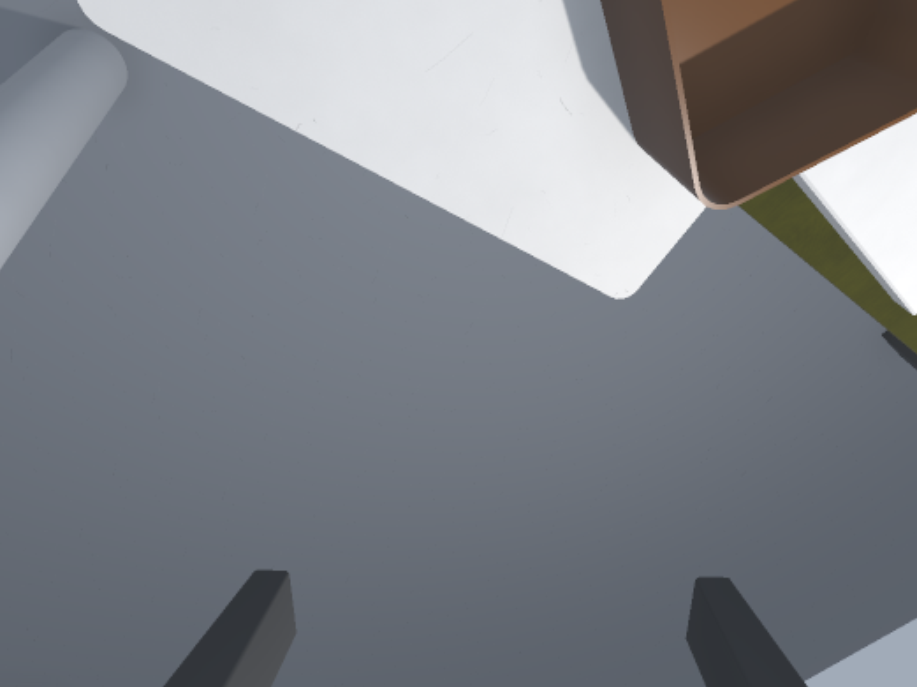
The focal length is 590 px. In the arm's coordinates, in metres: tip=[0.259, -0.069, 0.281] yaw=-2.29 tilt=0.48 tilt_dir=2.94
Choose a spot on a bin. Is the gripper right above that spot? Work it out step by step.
Bin: at (782, 74)
Where the gripper would land: (363, 104)
Gap right in the picture ≈ 0.219 m
Gap up in the picture ≈ 0.005 m
Picture right, in the arm's axes = (cos(yaw), sin(yaw)) = (cos(-2.29), sin(-2.29)) = (-0.659, -0.752)
Picture up, in the arm's axes = (-sin(yaw), cos(yaw)) = (0.752, -0.659)
Move = gap right × picture right + gap up × picture up = 0.219 × (-0.659, -0.752) + 0.005 × (0.752, -0.659) = (-0.141, -0.168) m
Target = tip + move = (0.259, -0.069) + (-0.141, -0.168) = (0.118, -0.237) m
Length of the move = √((-0.141)² + (-0.168)²) = 0.219 m
Lined up (within 0.02 m)? 0.219 ≥ 0.02, so no
